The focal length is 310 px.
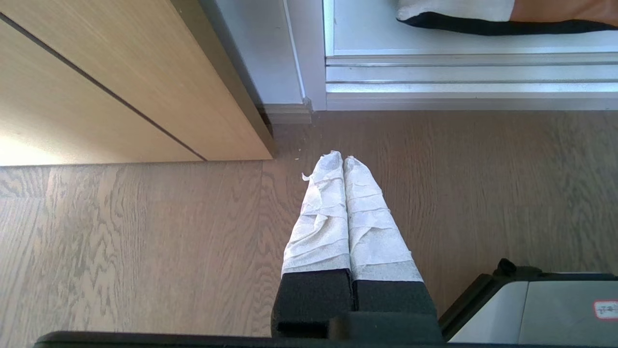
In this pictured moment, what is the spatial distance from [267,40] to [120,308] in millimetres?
647

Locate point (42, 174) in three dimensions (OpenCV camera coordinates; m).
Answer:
(-0.665, -0.008, 0.775)

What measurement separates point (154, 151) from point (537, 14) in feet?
2.65

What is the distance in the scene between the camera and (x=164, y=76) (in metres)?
0.37

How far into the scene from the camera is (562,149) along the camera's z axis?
0.72 metres

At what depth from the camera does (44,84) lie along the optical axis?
0.39 m

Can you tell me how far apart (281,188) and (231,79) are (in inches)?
13.89

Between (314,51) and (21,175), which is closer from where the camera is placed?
(314,51)

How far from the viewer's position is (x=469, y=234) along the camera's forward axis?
2.272 ft

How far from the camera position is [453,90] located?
0.69 m

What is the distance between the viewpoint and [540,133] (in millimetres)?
731

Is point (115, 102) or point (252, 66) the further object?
point (252, 66)

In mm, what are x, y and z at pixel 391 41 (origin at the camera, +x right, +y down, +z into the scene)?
(185, -311, 721)

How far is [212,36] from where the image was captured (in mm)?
352

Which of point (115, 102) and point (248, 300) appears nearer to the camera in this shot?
point (115, 102)

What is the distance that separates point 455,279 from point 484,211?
16.5 centimetres

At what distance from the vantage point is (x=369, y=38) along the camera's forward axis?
0.73m

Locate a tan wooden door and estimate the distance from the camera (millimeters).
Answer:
[120, 82], 384 millimeters
